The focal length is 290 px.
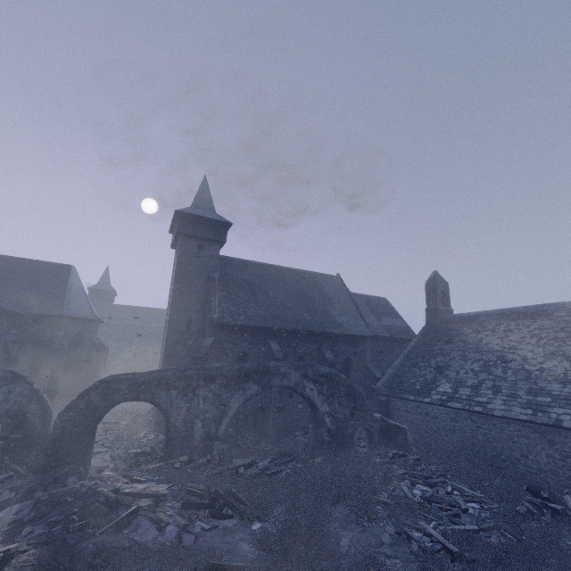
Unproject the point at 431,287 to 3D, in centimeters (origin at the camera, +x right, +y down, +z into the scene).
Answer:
(1278, 20, 2502)

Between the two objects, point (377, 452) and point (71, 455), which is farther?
point (377, 452)

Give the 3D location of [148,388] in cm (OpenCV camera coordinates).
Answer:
(-625, 470, 1302)

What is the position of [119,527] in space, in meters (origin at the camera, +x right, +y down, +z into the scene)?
(-4.59, 6.71, 7.91)

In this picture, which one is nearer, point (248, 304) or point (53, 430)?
point (53, 430)

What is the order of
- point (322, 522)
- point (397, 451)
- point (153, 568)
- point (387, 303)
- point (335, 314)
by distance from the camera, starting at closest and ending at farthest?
point (153, 568)
point (322, 522)
point (397, 451)
point (335, 314)
point (387, 303)

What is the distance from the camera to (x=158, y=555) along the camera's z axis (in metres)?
6.93

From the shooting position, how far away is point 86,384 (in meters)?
22.8

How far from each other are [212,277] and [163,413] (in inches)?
415

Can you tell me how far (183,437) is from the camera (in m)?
13.1

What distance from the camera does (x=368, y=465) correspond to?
13.4 m

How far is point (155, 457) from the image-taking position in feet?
42.7

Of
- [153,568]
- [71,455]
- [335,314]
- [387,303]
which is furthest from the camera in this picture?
[387,303]

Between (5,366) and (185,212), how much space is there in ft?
49.8

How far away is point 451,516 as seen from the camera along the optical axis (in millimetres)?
9734

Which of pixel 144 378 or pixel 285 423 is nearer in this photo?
pixel 144 378

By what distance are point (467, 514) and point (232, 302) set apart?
636 inches

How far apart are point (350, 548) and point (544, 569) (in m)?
4.73

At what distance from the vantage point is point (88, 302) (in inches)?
970

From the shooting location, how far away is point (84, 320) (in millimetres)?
23312

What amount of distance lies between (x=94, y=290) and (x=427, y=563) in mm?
57173

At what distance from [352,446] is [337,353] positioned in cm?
733

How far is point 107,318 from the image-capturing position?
50.0 meters
